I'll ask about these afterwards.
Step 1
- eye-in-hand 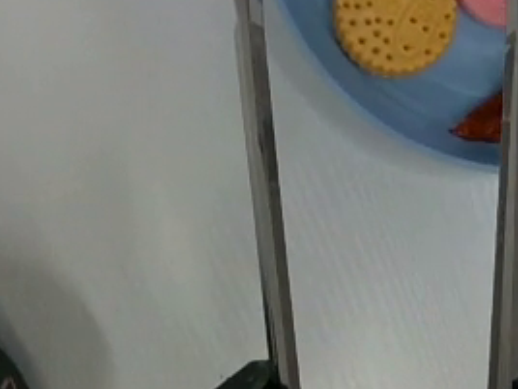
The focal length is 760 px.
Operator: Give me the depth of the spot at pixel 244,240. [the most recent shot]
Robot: About 309mm.
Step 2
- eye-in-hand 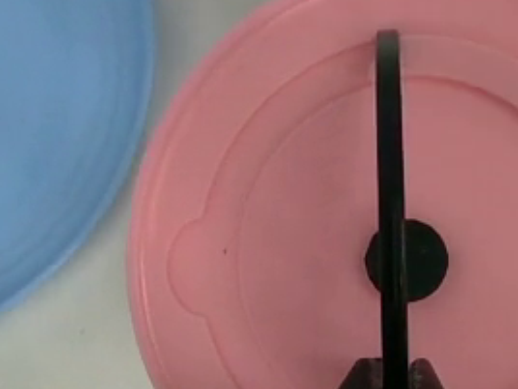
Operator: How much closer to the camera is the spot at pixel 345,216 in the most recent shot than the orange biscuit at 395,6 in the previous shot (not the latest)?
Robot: 127mm.
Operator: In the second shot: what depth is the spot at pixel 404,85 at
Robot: About 159mm.
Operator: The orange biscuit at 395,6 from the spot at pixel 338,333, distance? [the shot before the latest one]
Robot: About 130mm.
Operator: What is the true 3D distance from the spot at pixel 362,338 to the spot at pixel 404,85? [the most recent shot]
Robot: About 54mm.
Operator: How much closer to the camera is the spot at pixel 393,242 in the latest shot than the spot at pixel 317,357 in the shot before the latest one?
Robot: 179mm.
